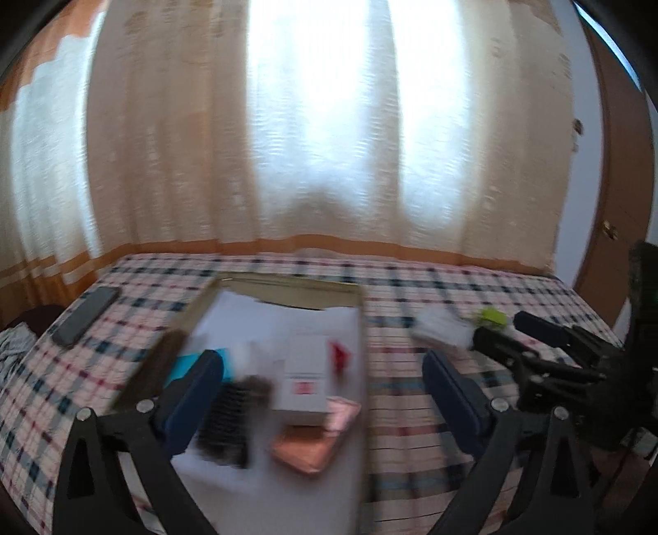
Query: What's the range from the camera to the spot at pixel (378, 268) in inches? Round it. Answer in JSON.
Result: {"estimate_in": 18}
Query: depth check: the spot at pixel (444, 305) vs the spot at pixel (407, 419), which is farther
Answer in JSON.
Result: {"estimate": "spot at pixel (444, 305)"}
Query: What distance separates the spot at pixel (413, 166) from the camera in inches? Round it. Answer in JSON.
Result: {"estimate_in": 16}
